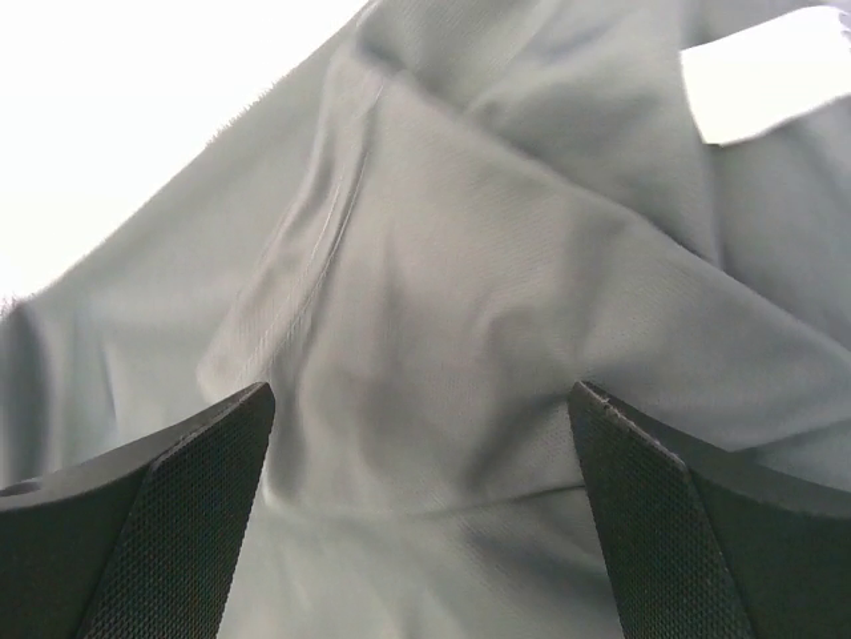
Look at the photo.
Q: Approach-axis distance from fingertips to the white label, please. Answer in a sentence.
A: The approach-axis offset between the TCP and the white label is 44 mm.
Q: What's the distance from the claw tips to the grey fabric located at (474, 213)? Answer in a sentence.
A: The Euclidean distance from the gripper fingertips to the grey fabric is 55 mm.
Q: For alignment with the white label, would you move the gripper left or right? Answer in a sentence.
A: Relative to my fingers, the white label is on my right.
